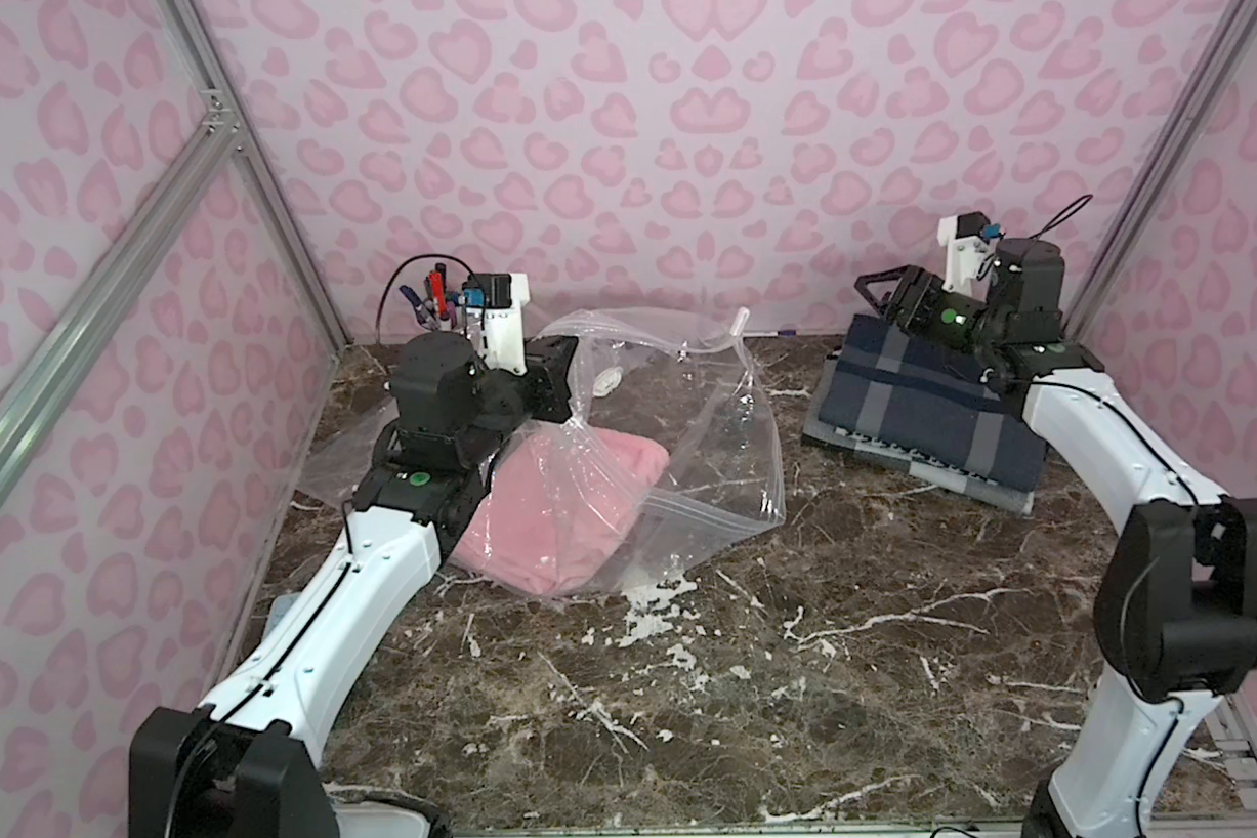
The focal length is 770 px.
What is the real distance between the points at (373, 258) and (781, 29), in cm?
66.7
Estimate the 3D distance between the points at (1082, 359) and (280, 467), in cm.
103.4
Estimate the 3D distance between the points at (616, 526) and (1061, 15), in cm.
78.4
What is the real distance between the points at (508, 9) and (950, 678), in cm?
93.1
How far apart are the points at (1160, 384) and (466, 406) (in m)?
0.971
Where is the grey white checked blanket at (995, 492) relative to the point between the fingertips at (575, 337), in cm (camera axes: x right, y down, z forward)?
53.0, 18.6, 23.4
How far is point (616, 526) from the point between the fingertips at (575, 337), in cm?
19.6
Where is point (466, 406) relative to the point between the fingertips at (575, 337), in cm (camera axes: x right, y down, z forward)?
-6.6, 6.9, -17.2
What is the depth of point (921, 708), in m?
0.866
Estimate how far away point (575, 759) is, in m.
0.833
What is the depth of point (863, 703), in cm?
86.9
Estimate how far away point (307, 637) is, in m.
0.473
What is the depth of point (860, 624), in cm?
92.8
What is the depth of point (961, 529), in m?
1.010
